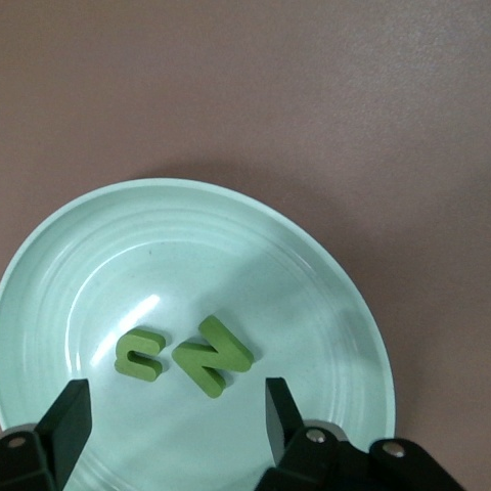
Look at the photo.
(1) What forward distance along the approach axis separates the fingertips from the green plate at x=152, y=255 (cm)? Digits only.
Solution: 5.4
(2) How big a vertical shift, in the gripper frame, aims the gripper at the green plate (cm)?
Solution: up 4.9
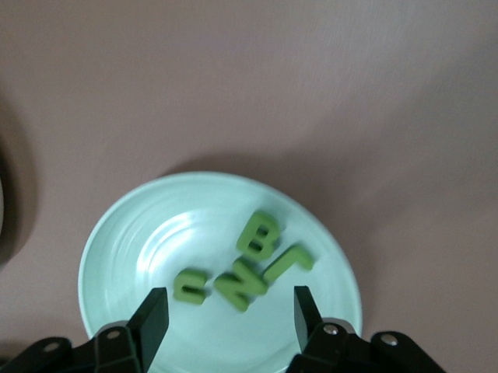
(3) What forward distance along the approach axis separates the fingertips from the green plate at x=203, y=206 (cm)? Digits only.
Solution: 6.3
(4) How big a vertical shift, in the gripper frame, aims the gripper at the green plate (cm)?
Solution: up 3.9
